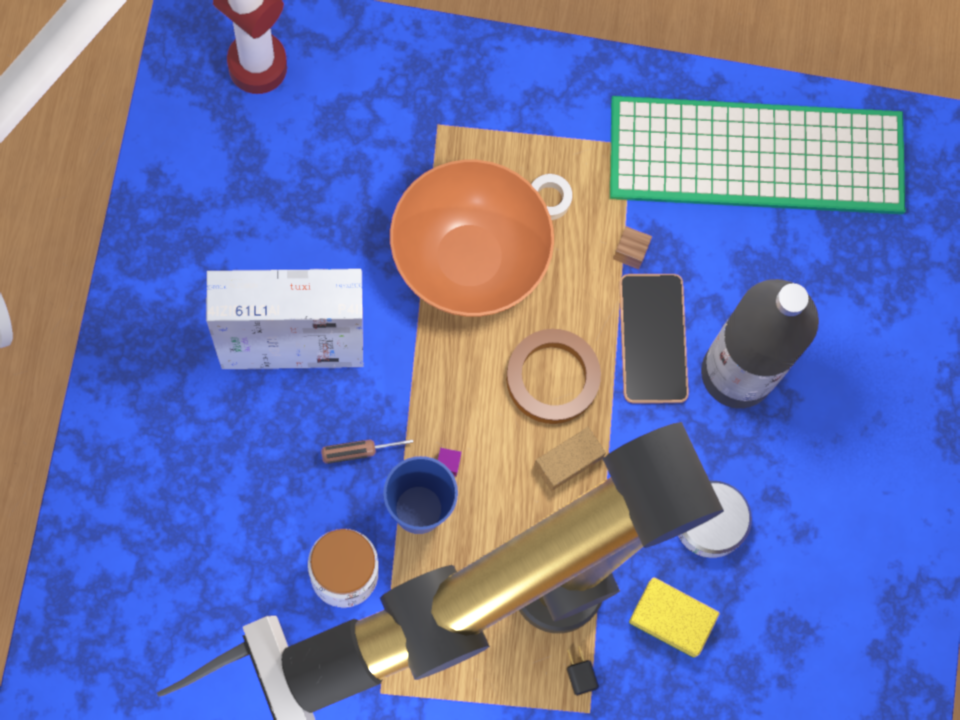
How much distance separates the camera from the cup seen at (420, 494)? Roughly 2.2 metres.
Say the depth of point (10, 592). Maybe 2.9 metres.
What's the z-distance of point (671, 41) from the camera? Maybe 3.2 metres.
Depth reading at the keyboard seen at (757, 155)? Around 2.3 metres.
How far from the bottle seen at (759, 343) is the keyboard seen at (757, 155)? About 0.4 metres apart.
